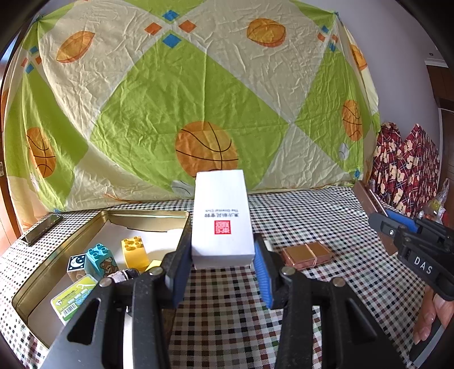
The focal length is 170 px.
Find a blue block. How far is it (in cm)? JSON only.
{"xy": [99, 260], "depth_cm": 17.5}
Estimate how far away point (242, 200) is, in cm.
12.7
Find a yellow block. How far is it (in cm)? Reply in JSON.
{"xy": [134, 250], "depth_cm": 20.3}
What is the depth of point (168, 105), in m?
0.350
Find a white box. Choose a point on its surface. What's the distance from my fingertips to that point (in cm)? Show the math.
Where the fingertips would meet: at (221, 239), depth ≈ 13.1 cm
White box: at (223, 215), depth ≈ 11.9 cm
Ahead = object depth - fingertip depth = 11.9 - 13.1 = -1.2 cm
Right of the fingertips ≈ 0.1 cm
Down from the fingertips ≈ -2.0 cm
Total distance = √(ahead² + right² + down²) = √((-1.2)² + 0.1² + (-2.0)²) = 2.3 cm
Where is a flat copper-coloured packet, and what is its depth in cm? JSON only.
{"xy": [306, 254], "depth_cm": 22.5}
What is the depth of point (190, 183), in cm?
43.8
